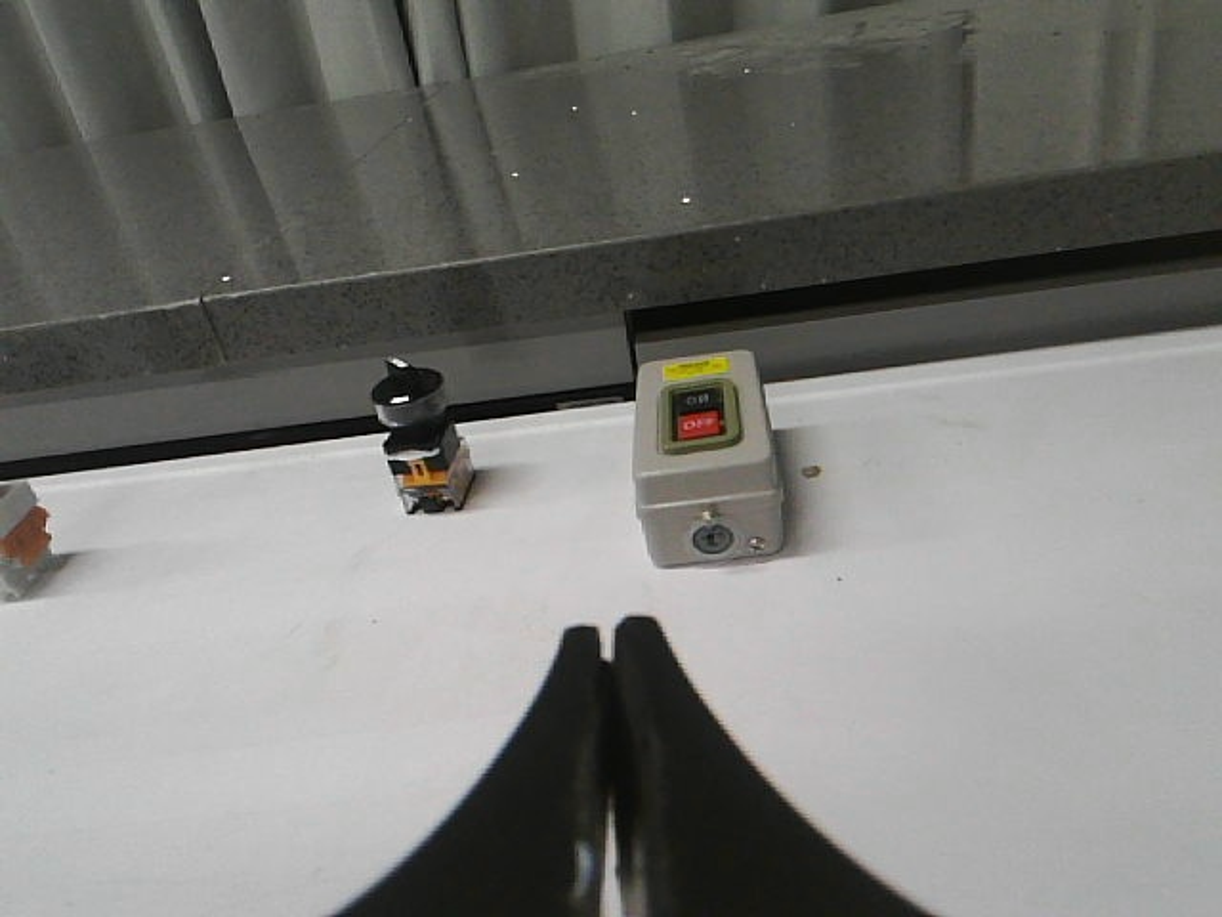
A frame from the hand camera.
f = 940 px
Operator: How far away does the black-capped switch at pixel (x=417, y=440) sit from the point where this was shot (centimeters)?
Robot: around 44.2 cm
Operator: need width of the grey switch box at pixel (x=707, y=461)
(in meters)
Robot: around 0.058 m
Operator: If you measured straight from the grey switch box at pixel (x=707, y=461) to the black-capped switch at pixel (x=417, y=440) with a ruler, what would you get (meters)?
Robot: around 0.148 m
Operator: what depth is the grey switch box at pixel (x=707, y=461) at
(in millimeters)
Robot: around 370 mm
